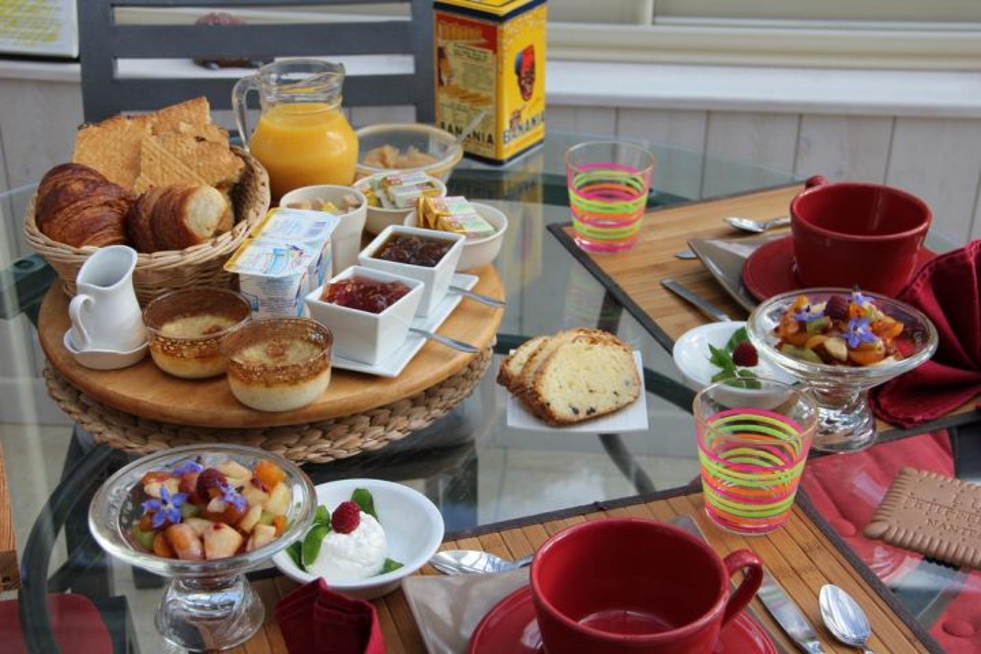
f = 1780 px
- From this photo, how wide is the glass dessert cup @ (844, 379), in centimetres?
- approximately 13.0 cm
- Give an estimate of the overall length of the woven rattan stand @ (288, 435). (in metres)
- approximately 0.334 m
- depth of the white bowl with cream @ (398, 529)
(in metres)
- approximately 1.279 m
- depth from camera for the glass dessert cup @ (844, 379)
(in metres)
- approximately 1.373 m
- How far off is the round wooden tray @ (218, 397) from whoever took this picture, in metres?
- approximately 1.392 m
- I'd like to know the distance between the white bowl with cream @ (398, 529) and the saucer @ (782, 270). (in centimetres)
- approximately 49.8 cm
